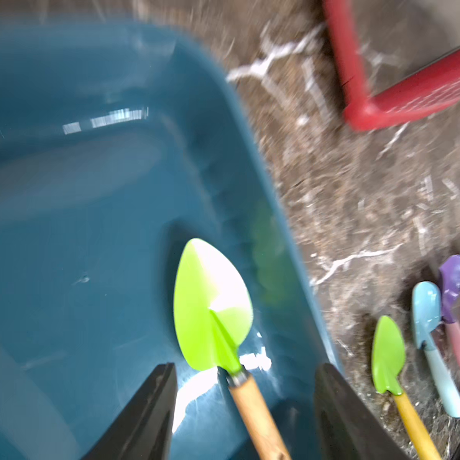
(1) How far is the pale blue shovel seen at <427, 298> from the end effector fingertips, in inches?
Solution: I estimate 15 in.
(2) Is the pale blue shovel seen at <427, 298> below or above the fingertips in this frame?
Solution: In the frame, the pale blue shovel seen at <427, 298> is above the fingertips.
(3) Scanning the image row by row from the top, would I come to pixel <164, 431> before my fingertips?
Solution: No.
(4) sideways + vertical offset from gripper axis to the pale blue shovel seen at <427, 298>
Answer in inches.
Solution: You'd move 10 in right and 6 in down.
